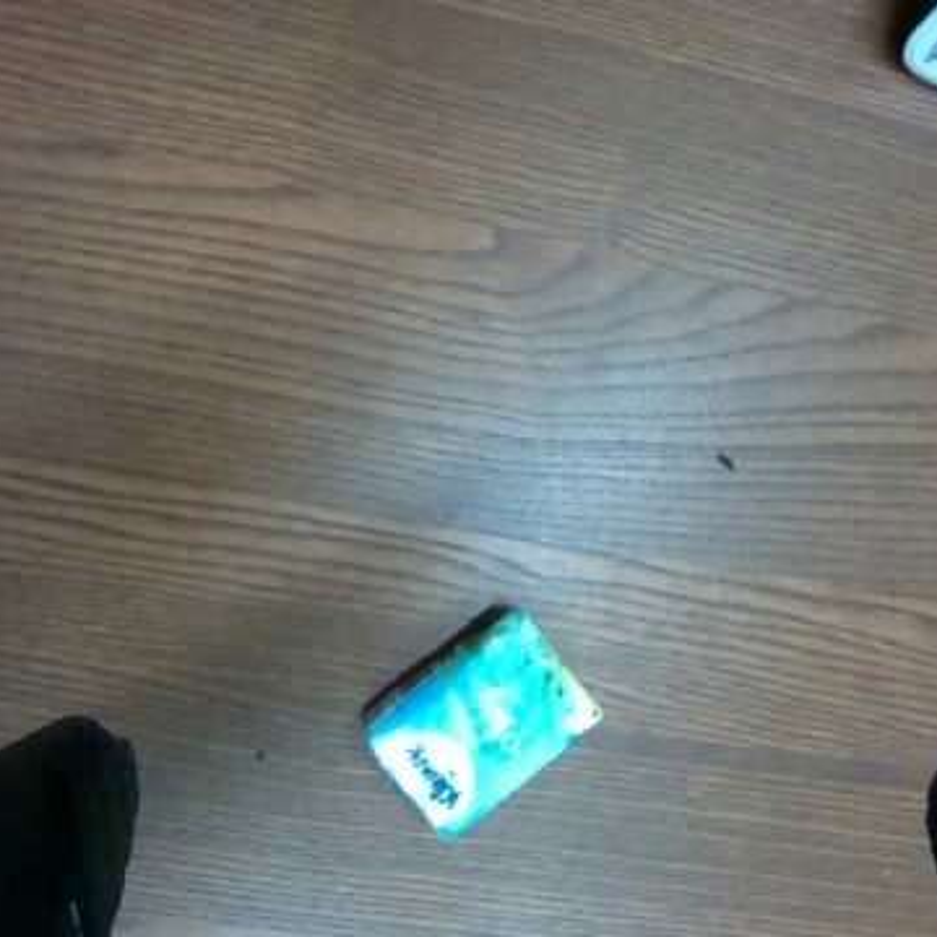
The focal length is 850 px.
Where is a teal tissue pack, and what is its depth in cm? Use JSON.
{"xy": [477, 724], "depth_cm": 31.0}
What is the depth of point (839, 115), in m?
0.371
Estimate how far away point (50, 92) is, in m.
0.316
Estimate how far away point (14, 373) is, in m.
0.311
